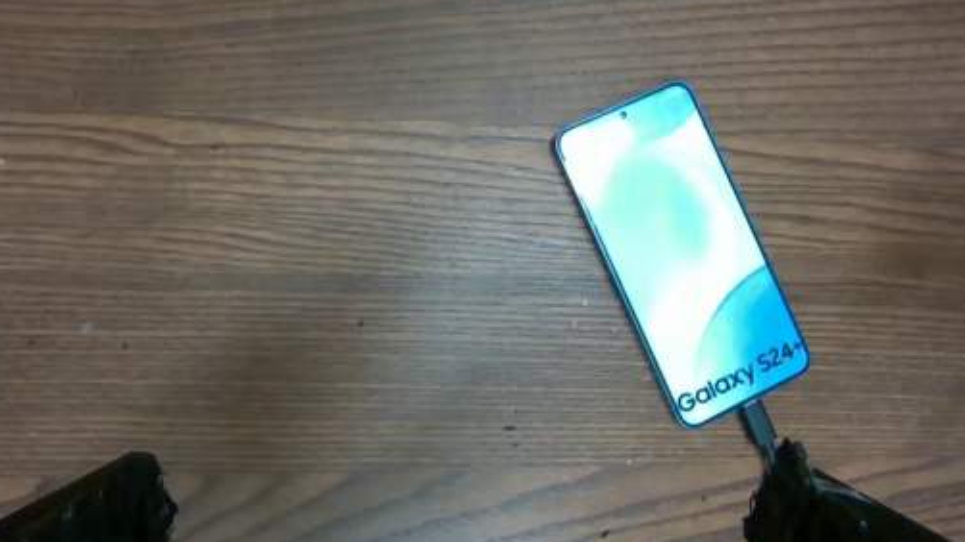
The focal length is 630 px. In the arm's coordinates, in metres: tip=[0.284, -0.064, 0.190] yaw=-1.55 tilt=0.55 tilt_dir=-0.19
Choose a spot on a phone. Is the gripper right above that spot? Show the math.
Phone: pixel (683, 248)
Spot straight below the gripper: (414, 372)
Gap right in the picture ≈ 0.128 m
Gap up in the picture ≈ 0.060 m
Picture right, in the arm's axes = (cos(yaw), sin(yaw)) = (cos(-1.55), sin(-1.55)) = (0.021, -1.000)
Picture up, in the arm's axes = (-sin(yaw), cos(yaw)) = (1.000, 0.021)
Move = gap right × picture right + gap up × picture up = 0.128 × (0.021, -1.000) + 0.060 × (1.000, 0.021) = (0.063, -0.127) m
Target = tip + move = (0.284, -0.064) + (0.063, -0.127) = (0.347, -0.191) m
Length of the move = √(0.063² + (-0.127)²) = 0.142 m
Lined up (within 0.02 m)? 0.142 ≥ 0.02, so no
